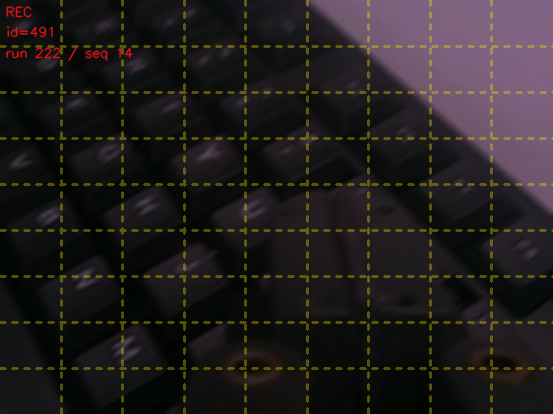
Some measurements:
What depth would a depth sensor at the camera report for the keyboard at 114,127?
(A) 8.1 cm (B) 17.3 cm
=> B
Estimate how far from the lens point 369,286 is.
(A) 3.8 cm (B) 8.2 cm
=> B
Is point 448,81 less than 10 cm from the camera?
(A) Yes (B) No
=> B
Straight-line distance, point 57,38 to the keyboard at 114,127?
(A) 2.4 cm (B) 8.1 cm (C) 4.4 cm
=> C
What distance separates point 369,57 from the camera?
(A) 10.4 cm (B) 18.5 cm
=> B
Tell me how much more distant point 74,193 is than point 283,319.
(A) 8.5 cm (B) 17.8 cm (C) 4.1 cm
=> A
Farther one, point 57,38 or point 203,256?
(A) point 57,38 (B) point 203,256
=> A
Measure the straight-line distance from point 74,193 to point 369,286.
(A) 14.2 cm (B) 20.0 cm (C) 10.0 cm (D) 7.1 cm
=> C
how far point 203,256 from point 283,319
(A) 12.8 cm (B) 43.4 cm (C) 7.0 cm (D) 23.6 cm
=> C
